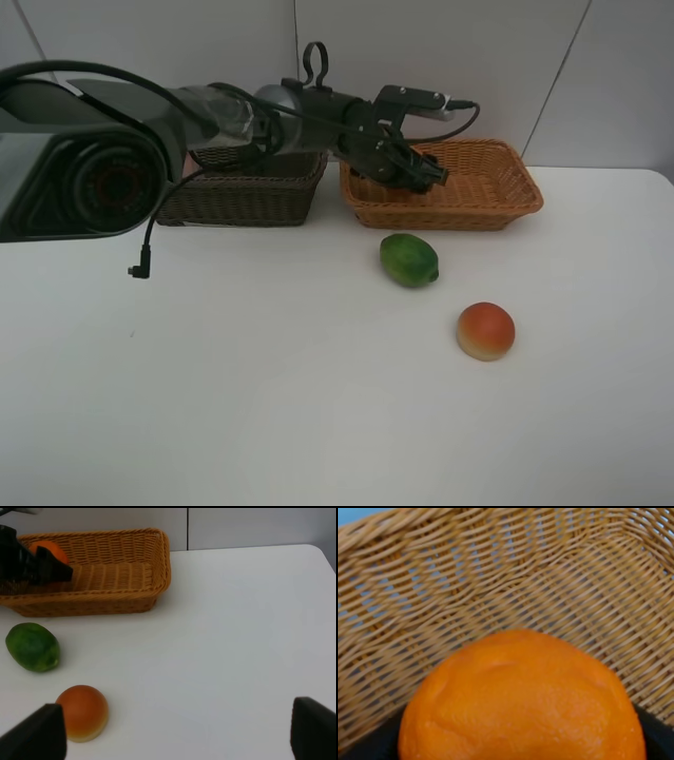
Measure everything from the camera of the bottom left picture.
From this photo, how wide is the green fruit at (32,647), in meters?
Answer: That'd be about 0.082 meters.
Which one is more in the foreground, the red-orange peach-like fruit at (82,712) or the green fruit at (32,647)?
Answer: That would be the red-orange peach-like fruit.
